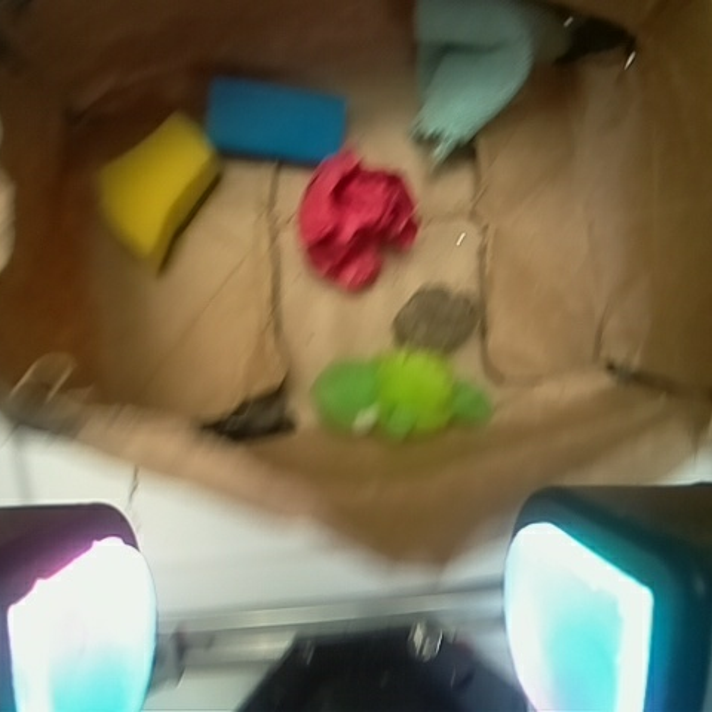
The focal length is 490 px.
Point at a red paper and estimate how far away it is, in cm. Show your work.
Position in the image: (356, 217)
Edges: (324, 278), (385, 169)
Size in the image = √((385 - 324)² + (278 - 169)²) = 125 px
Physical size ≈ 5.2 cm
Distance from the camera = focal length × physical size / size in the image = 490 × 5.2 / 125 = 20.4 cm
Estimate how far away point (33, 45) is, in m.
0.162
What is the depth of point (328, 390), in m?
0.217
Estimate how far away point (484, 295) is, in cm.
23.0
